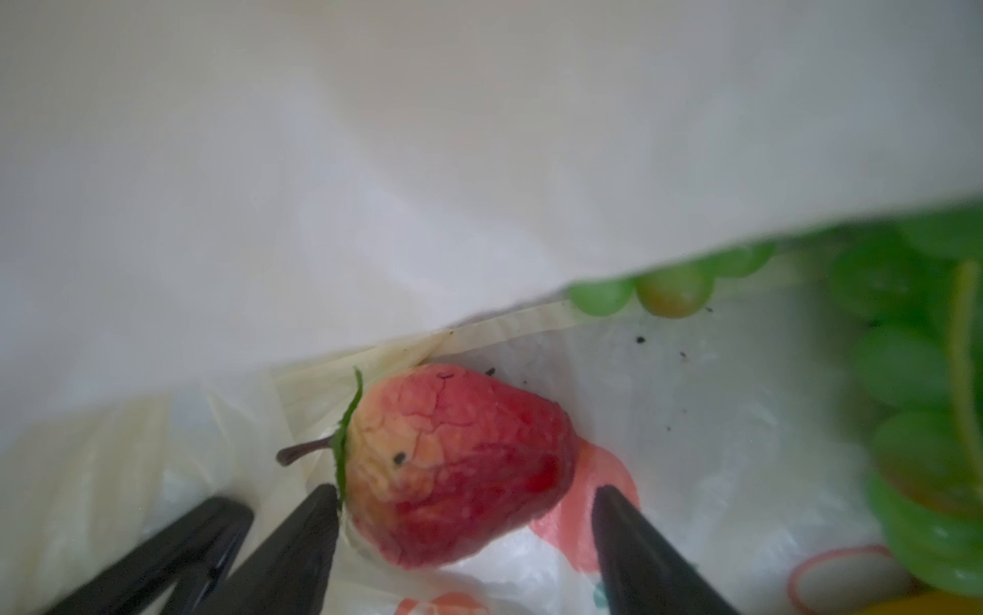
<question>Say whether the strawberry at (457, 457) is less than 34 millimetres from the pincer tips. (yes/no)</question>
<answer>Yes.</answer>
